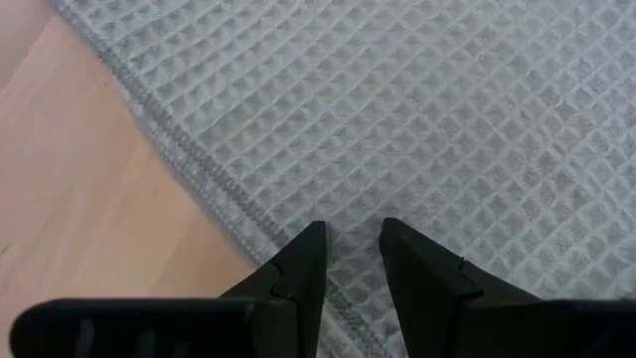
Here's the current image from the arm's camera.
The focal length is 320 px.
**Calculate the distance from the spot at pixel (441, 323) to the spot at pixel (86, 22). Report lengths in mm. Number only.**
159

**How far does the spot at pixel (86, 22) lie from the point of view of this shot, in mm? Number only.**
125

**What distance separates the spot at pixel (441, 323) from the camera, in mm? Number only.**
64

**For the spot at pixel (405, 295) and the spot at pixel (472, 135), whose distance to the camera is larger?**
spot at pixel (472, 135)

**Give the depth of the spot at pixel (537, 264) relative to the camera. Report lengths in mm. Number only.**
108

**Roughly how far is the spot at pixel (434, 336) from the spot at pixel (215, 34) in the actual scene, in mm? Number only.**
123

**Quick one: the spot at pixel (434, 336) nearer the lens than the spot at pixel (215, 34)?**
yes

